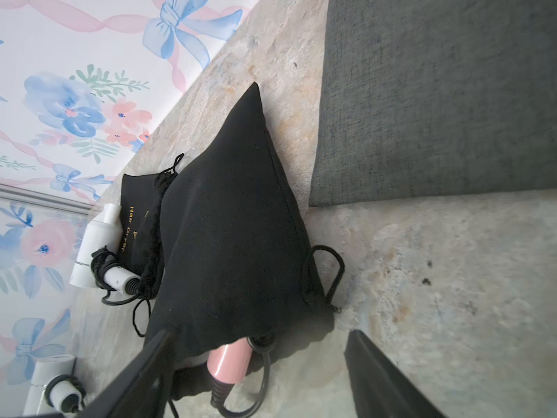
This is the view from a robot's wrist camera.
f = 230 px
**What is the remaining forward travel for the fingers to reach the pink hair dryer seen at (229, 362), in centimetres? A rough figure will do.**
~6 cm

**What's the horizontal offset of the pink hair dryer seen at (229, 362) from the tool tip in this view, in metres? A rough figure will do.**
left 0.03 m

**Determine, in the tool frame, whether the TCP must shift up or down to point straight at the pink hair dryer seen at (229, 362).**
down

